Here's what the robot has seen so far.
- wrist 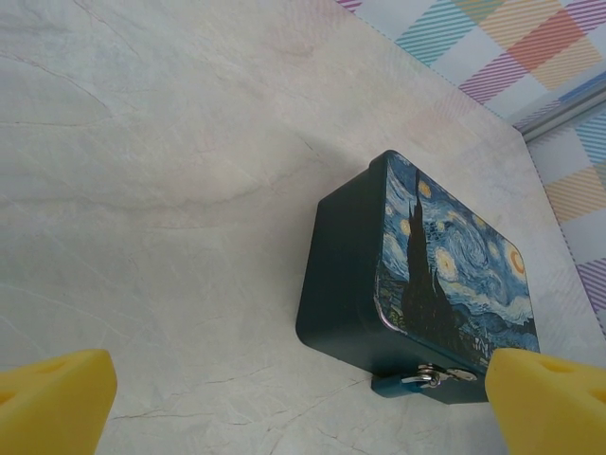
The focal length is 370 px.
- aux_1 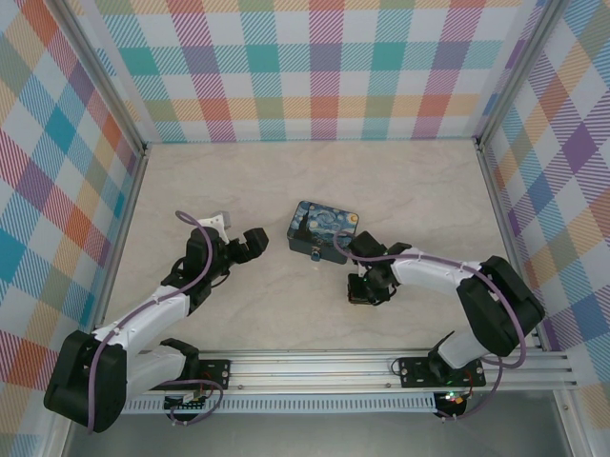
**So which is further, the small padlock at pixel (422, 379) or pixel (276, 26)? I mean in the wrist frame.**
Pixel (276, 26)

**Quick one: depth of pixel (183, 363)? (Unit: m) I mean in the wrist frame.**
Around 0.19 metres

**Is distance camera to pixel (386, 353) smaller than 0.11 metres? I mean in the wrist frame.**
No

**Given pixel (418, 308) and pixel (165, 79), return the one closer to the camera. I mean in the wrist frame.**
Pixel (418, 308)

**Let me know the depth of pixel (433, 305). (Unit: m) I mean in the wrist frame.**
Around 0.22 metres

